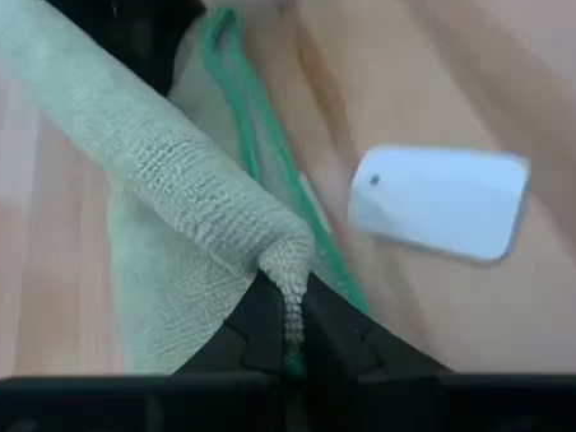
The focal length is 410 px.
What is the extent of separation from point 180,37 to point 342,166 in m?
0.115

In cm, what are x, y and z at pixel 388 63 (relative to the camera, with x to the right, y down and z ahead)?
(4.0, -6.3, 17.3)

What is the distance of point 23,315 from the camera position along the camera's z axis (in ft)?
0.690

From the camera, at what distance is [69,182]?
9.47 inches

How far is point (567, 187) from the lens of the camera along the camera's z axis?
127 millimetres

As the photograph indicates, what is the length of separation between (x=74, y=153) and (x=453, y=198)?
223 mm

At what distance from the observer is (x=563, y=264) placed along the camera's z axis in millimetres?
120

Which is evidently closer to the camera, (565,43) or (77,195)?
(565,43)

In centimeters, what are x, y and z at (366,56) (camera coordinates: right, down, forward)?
(3.3, -6.8, 18.0)

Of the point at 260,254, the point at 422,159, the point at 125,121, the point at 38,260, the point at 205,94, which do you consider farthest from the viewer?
the point at 38,260

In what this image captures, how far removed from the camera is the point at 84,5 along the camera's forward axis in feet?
0.595

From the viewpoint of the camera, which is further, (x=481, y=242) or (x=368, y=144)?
(x=368, y=144)

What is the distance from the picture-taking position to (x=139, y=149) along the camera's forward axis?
124 mm

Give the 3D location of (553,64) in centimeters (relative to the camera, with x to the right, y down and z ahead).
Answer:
(8.7, -5.0, 14.4)

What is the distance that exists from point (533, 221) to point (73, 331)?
0.194 m

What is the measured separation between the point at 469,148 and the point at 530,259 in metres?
0.042

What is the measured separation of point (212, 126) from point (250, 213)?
0.091 meters

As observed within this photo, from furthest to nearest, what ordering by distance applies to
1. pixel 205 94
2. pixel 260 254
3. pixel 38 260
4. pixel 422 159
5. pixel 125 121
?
pixel 38 260 > pixel 205 94 > pixel 422 159 > pixel 125 121 > pixel 260 254

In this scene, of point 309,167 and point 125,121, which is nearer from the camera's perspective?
point 125,121

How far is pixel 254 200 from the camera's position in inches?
4.48

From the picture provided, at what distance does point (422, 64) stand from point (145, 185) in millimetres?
116

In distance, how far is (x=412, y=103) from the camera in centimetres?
16.1

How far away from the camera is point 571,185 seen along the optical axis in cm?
12.7
